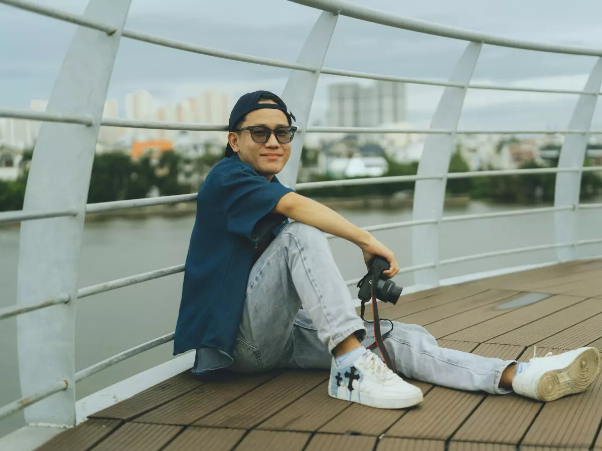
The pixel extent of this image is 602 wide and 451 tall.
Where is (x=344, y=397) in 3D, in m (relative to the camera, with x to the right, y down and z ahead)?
(0.11, 0.44, 1.77)

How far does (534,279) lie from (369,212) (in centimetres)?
2046

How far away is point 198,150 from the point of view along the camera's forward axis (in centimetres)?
693

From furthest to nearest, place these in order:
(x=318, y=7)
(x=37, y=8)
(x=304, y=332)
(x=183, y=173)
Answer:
(x=183, y=173) → (x=318, y=7) → (x=304, y=332) → (x=37, y=8)

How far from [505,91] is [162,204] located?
7.01 feet

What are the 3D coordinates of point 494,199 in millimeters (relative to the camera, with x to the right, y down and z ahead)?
(3890, -520, 14000)

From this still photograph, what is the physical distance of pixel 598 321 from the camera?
2.58 m

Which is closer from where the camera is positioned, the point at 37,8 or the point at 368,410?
the point at 37,8

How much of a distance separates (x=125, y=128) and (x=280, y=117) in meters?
0.45

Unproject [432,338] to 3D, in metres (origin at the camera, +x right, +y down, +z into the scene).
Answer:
(0.37, 0.32, 1.98)

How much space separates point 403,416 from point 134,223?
27876 mm

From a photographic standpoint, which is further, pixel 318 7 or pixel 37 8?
pixel 318 7

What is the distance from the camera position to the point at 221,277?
1846 millimetres

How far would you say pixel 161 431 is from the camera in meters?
1.60

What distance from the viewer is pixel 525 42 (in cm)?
336

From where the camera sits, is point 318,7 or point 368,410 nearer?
point 368,410

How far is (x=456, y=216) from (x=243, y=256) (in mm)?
1657

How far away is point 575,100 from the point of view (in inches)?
153

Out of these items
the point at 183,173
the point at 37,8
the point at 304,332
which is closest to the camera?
the point at 37,8

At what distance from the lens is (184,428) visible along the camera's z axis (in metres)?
1.61

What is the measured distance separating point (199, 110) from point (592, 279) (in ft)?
7.20

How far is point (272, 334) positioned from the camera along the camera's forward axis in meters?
1.88

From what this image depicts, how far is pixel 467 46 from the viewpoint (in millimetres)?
3195
